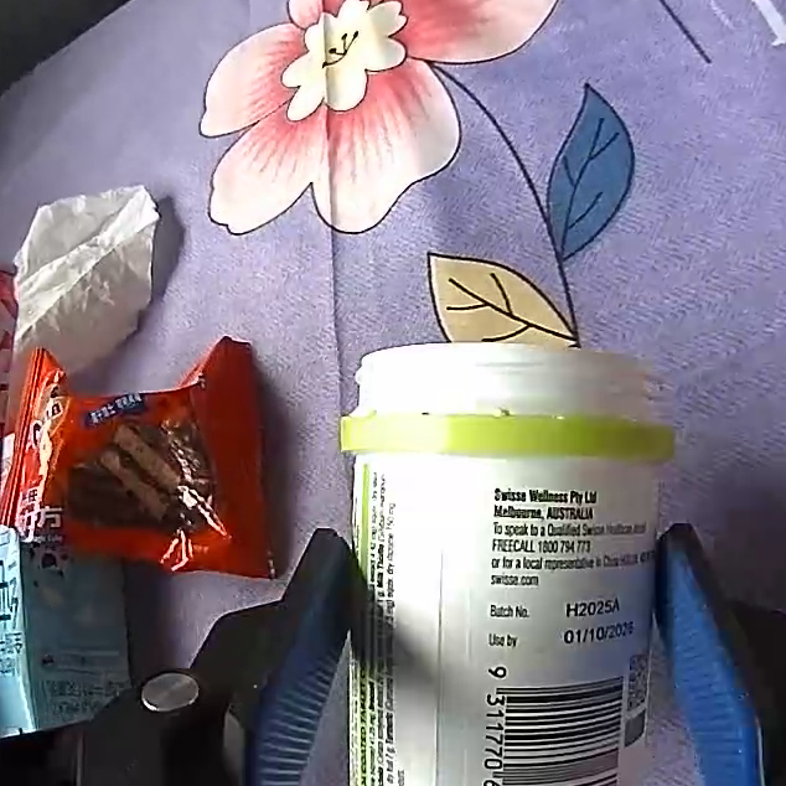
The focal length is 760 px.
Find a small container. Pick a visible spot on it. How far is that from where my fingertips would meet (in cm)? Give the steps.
Where the fingertips would meet: at (509, 566), depth ≈ 12.9 cm
Small container: at (505, 466), depth ≈ 10.3 cm
Ahead = object depth - fingertip depth = 10.3 - 12.9 = -2.6 cm
Right of the fingertips ≈ -0.1 cm
Down from the fingertips ≈ -2.2 cm
Straight-line distance = sqrt(ahead^2 + right^2 + down^2) = sqrt((-2.6)^2 + (-0.1)^2 + (-2.2)^2) = 3.4 cm
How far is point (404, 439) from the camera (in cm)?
10.7
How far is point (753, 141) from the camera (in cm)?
20.7
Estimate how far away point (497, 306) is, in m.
0.222
